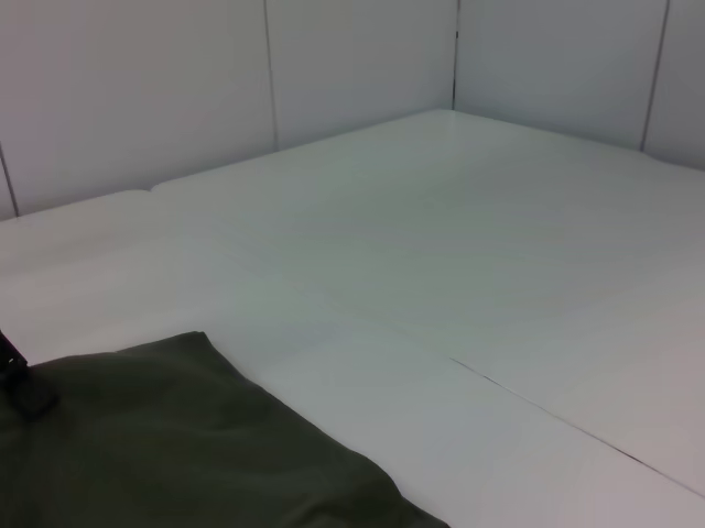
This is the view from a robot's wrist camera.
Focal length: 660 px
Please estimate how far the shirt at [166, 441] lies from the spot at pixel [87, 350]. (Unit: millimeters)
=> Just about 151 millimeters.
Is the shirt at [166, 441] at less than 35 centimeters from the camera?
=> No.
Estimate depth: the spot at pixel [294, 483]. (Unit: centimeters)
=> I'd estimate 41.0 centimeters.
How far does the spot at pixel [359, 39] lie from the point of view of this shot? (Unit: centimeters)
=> Close to 106.6 centimeters.
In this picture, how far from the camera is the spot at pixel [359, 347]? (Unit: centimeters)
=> The spot at pixel [359, 347] sits about 54.4 centimeters away.
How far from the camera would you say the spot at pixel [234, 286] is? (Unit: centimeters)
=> Roughly 64.7 centimeters.
